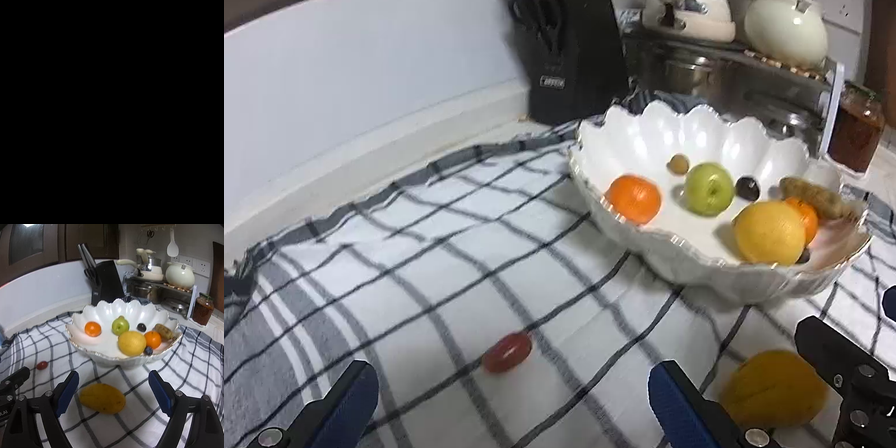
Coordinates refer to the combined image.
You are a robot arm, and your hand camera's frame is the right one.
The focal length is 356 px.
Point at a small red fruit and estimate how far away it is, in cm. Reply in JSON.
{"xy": [507, 351], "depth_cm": 20.9}
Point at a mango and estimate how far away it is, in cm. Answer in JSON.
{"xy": [772, 387], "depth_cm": 14.8}
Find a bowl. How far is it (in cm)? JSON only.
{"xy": [633, 127], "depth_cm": 35.3}
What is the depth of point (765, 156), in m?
0.318
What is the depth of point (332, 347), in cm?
23.7
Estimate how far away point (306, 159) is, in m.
0.359
